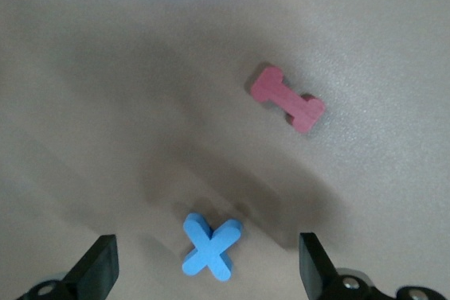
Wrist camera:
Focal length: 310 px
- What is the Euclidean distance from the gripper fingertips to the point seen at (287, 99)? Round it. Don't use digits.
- eight centimetres
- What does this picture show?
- A blue X-shaped piece and a pink bone-shaped piece lie on a plain greyish surface, with dark gripper fingers at the bottom edge.
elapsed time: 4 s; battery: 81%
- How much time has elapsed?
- 4 seconds
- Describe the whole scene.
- The view looks down on a plain, greyish surface with soft shadows across it. A pink piece shaped like a bone lies toward the upper right, and a blue X-shaped piece lies lower down, near the middle. Two black gripper fingers reach in from the bottom corners.
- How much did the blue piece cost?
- The photo can't tell me what it cost.
